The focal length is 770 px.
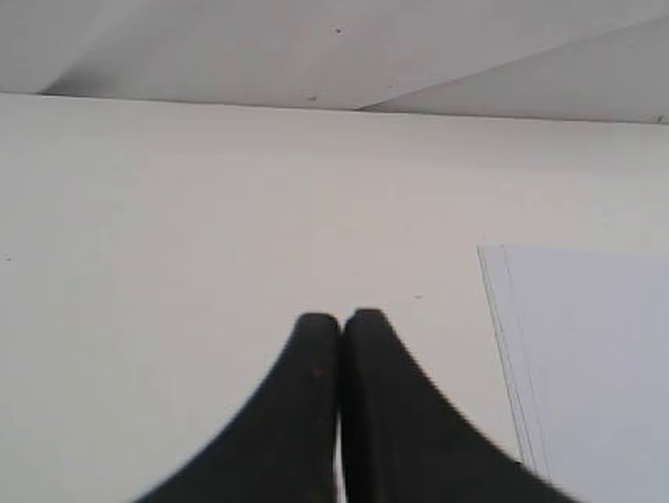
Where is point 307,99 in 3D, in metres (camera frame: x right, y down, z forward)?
(-0.023, -0.128, 0.644)

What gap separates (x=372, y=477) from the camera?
77 millimetres

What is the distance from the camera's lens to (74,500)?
1.100 ft

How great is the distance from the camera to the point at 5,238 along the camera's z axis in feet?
1.60

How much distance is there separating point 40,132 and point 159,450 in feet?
1.12

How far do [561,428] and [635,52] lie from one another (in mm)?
354

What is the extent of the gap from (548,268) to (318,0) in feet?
0.85

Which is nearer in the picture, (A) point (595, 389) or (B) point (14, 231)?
(A) point (595, 389)

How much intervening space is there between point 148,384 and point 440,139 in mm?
339

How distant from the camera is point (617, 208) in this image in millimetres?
553

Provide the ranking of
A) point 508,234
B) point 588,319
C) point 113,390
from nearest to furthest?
point 113,390
point 588,319
point 508,234

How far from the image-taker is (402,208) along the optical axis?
1.766 feet

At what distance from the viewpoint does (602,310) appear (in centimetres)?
45.7

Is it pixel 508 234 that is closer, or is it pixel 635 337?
pixel 635 337

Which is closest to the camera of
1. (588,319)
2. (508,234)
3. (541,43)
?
(588,319)

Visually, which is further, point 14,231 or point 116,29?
point 116,29

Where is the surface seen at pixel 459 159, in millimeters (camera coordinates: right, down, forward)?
(98, -72, 601)

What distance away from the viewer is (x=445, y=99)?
2.116 ft

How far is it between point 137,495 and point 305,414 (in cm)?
27.8

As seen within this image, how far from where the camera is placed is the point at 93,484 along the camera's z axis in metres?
0.34

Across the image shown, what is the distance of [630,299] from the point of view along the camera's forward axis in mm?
466

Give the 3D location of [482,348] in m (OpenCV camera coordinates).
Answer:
(0.080, 0.052, 0.425)

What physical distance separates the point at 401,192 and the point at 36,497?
31.5 centimetres
